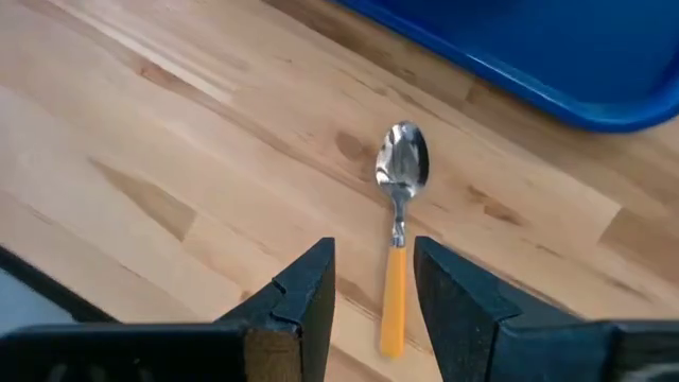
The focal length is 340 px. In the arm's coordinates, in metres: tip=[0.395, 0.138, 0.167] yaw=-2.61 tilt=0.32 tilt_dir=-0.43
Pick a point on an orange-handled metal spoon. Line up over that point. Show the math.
Orange-handled metal spoon: at (398, 228)
Where the gripper would land: (396, 194)
Gap right in the image ≈ 0.002 m
Gap up in the image ≈ -0.028 m
Image right, in the arm's axes = (cos(yaw), sin(yaw)) = (cos(-2.61), sin(-2.61)) = (-0.862, -0.507)
Image up, in the arm's axes = (-sin(yaw), cos(yaw)) = (0.507, -0.862)
Move = gap right · image right + gap up · image up = 0.002 · (-0.862, -0.507) + (-0.028) · (0.507, -0.862) = (-0.016, 0.023) m
Goal = tip + move = (0.395, 0.138) + (-0.016, 0.023) = (0.379, 0.161) m
Distance to move = √((-0.016)² + 0.023²) = 0.028 m
Already lined up (within 0.02 m)? 0.028 ≥ 0.02, so no
